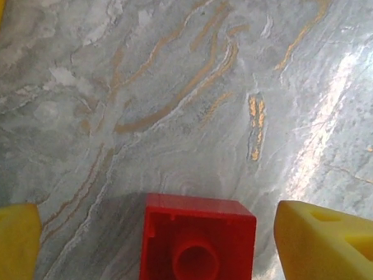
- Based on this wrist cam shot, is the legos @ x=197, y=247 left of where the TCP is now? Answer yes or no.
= No.
